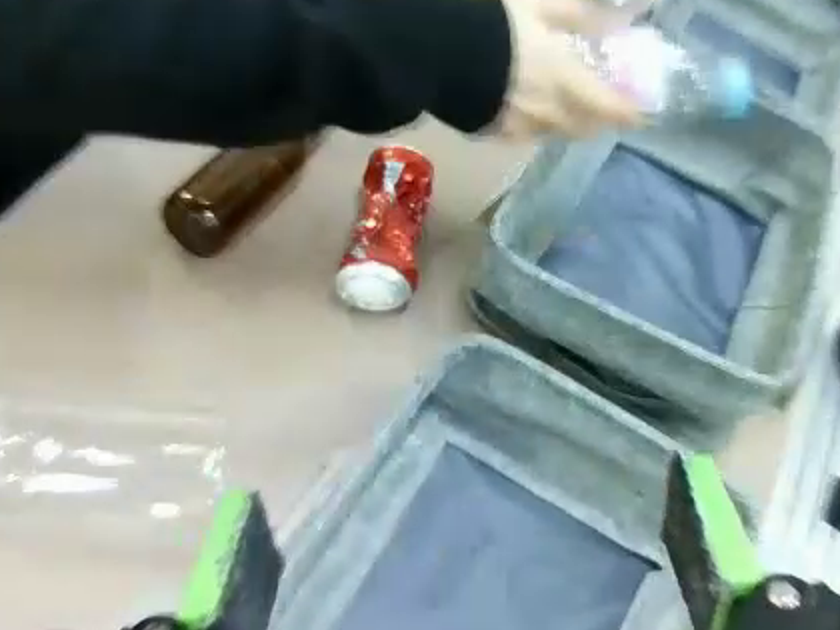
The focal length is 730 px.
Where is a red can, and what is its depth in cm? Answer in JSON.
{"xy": [379, 279], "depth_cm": 47.0}
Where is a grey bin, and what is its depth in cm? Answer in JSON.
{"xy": [481, 589], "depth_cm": 41.1}
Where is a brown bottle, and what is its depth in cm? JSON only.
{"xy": [235, 185], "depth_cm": 48.3}
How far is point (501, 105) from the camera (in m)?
0.38
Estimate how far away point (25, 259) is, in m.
0.47
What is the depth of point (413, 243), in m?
0.51
